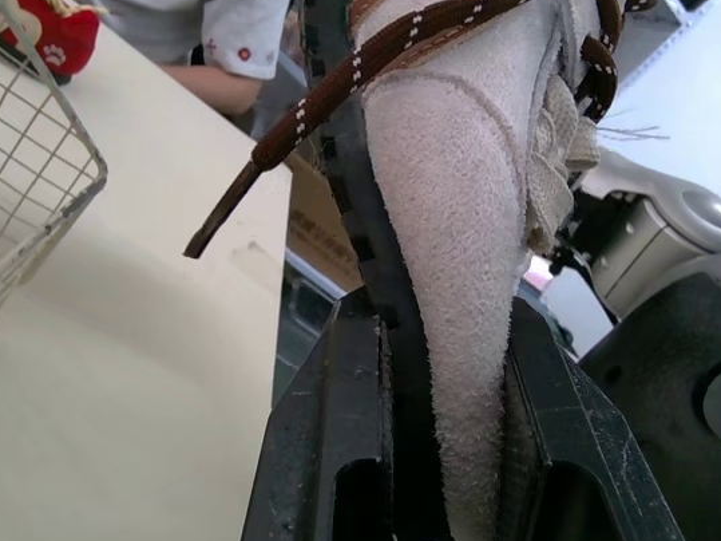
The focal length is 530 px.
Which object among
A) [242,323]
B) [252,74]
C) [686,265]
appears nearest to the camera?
[686,265]

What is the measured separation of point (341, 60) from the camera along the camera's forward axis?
0.096 metres

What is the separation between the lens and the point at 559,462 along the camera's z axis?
0.059 m

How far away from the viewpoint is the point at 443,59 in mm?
86

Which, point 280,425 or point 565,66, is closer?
point 280,425

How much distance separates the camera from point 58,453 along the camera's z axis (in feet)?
0.800

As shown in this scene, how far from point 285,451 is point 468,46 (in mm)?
69

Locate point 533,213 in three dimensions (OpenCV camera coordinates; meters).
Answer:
(0.027, -0.009, 0.082)

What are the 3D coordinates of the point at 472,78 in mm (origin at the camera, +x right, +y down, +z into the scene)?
(18, -31, 84)

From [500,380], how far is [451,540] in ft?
0.079

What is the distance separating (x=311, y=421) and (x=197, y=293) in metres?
0.353

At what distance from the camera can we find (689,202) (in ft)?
0.799

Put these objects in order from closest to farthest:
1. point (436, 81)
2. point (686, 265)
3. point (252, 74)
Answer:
point (436, 81), point (686, 265), point (252, 74)

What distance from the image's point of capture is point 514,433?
65mm

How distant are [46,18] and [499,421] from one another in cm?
47.5

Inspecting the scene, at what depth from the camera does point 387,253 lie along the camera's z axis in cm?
7.8

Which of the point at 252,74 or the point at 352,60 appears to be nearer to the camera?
the point at 352,60

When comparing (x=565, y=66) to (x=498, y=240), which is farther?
(x=565, y=66)

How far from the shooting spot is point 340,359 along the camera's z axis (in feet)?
0.224

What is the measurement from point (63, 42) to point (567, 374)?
1.564 feet

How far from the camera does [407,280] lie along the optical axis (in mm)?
76

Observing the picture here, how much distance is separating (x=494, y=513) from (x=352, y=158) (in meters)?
0.055

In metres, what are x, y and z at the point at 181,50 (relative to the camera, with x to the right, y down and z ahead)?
(-0.306, -0.377, 0.898)
